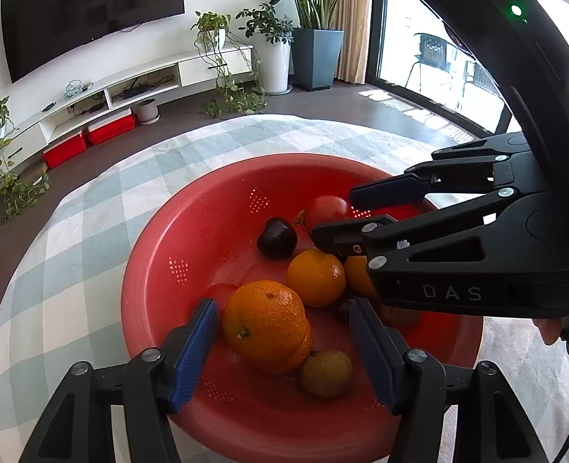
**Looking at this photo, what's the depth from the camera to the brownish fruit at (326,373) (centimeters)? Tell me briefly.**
The depth of the brownish fruit at (326,373) is 12.0 cm.

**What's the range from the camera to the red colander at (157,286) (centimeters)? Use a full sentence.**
The red colander at (157,286) has a depth from the camera of 13.1 cm.

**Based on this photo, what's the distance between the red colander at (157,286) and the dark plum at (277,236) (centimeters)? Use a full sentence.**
The distance separating the red colander at (157,286) and the dark plum at (277,236) is roughly 9.2 cm.

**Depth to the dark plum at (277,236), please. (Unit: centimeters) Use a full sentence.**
Along the camera's viewing axis, the dark plum at (277,236) is 19.0 cm out.

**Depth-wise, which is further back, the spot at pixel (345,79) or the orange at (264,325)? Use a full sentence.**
Of the spot at pixel (345,79) and the orange at (264,325), the more remote from the camera is the spot at pixel (345,79).

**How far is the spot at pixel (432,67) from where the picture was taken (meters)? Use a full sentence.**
From where the picture was taken, the spot at pixel (432,67) is about 1.798 m away.

